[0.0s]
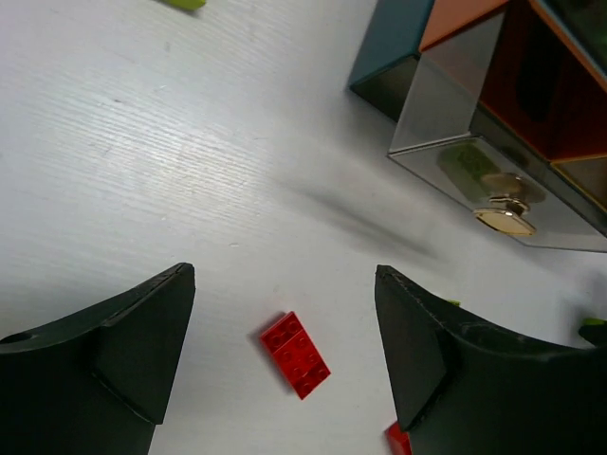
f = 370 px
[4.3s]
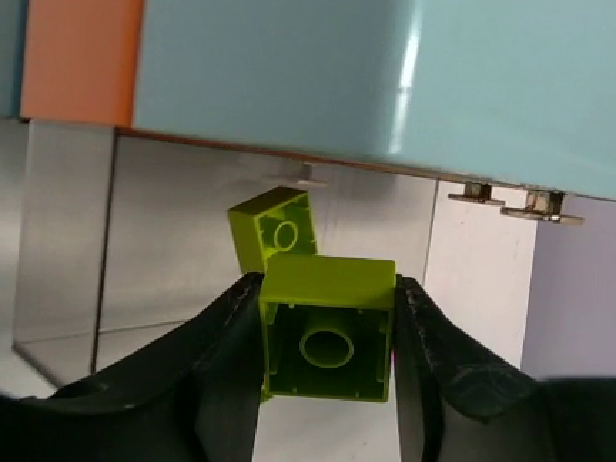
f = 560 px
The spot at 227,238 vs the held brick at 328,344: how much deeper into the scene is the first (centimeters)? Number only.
22.1

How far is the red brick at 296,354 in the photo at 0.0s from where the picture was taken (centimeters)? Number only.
28.2

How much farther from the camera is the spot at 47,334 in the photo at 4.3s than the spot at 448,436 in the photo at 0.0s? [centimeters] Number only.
9.7

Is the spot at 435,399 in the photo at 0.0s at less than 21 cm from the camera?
yes

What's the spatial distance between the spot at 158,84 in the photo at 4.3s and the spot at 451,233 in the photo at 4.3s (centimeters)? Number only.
46.4

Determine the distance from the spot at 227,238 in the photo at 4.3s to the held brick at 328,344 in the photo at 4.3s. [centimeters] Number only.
22.9

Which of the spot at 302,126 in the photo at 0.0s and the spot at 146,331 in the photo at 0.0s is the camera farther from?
spot at 302,126 in the photo at 0.0s

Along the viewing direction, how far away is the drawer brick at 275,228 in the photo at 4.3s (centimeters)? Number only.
24.8

